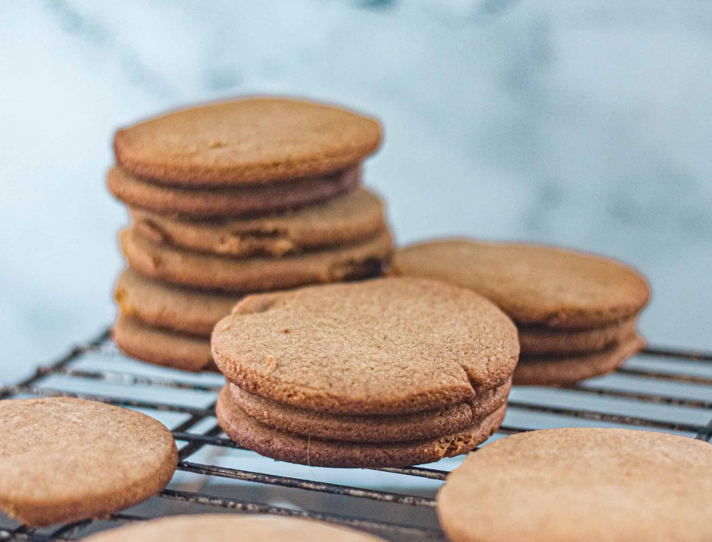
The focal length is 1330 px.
Is the camera closer to the cookie bottom layer @ (342, 448) than to the cookie @ (230, 528)?
no
please estimate depth for point (444, 358)
Answer in cm.
~30 centimetres
From this vantage point, how far off is the round cookie @ (368, 346), in cm?
~30 centimetres
What's the camera depth reading for point (92, 412), in cm?
~31 centimetres
